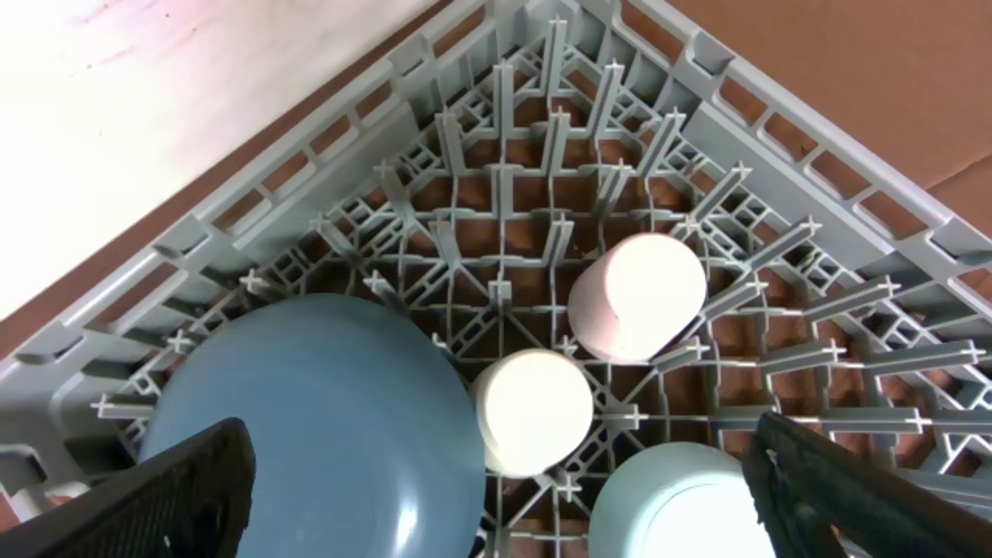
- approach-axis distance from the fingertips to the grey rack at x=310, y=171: 11 in
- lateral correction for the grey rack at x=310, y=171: Left
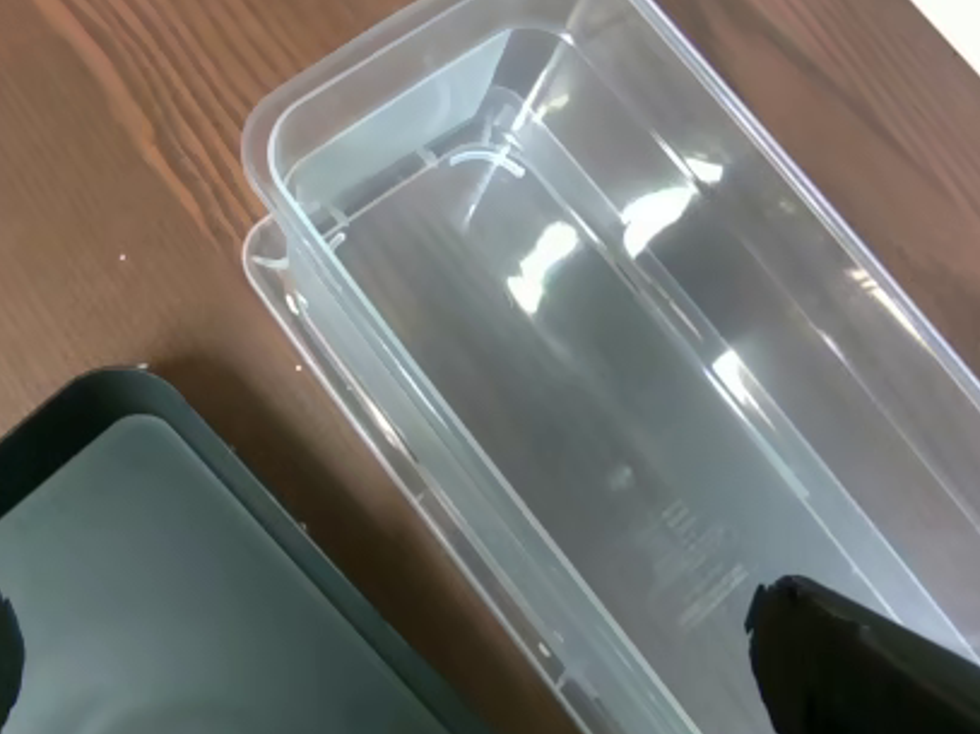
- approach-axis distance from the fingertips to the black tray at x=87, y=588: 5 in
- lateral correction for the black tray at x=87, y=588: Left
